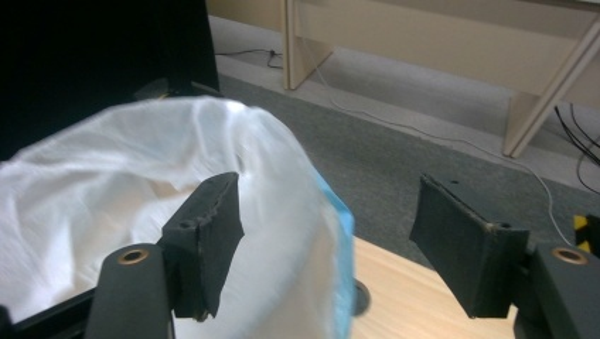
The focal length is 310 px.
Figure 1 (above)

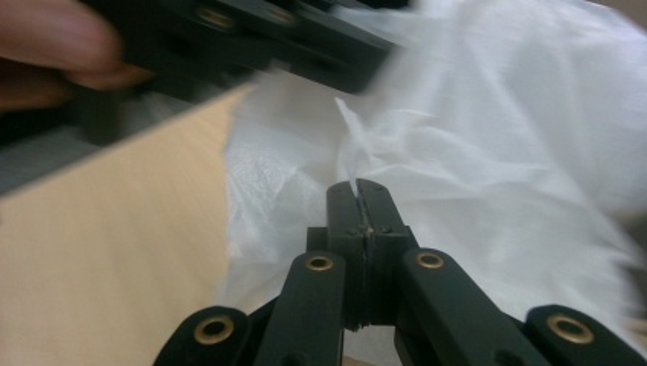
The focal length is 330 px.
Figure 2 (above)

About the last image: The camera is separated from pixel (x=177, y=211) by 42.1 centimetres.
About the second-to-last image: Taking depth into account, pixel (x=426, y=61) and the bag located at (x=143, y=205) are 140.2 centimetres apart.
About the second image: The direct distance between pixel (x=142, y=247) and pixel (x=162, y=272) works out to 4.5 centimetres.
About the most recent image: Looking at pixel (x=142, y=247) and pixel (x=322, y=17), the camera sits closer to pixel (x=322, y=17).
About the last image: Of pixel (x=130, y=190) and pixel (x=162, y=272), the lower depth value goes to pixel (x=162, y=272).
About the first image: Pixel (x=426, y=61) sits 136.0 centimetres from the camera.
